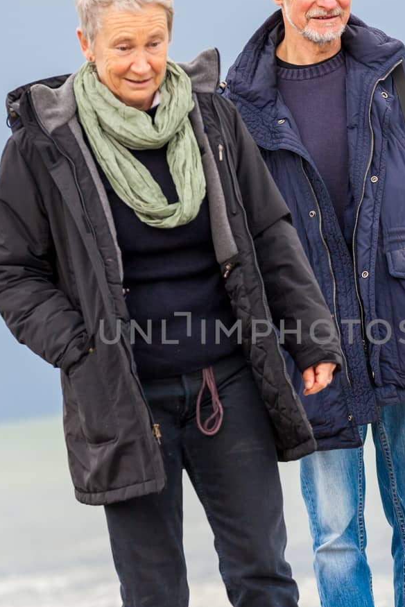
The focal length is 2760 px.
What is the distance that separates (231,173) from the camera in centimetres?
730

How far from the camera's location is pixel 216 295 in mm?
7224

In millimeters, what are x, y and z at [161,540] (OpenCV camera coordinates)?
(-105, 615, 7182)

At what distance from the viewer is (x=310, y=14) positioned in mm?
8550

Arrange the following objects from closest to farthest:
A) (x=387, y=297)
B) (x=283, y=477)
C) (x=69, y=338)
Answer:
(x=69, y=338) → (x=387, y=297) → (x=283, y=477)

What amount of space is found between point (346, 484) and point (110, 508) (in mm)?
1471

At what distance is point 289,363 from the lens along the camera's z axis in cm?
835

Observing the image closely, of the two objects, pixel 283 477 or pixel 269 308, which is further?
pixel 283 477

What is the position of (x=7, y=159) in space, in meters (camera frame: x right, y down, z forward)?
(-0.50, -0.37, 7.14)

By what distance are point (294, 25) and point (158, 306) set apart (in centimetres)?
185

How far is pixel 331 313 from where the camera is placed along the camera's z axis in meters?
8.19

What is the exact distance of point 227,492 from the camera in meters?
7.20

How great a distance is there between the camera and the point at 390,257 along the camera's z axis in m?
8.41

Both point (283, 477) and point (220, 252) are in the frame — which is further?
point (283, 477)

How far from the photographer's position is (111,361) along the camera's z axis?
269 inches

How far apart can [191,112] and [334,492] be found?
1660 millimetres

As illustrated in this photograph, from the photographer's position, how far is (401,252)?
844 cm

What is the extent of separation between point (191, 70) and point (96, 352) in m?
1.04

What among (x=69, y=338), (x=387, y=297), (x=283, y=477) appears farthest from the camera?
(x=283, y=477)

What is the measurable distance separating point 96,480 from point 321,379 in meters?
0.75

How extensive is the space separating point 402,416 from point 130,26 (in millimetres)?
2088

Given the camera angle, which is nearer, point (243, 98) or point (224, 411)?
point (224, 411)

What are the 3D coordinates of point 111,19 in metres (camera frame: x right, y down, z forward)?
(-0.23, -0.72, 7.02)
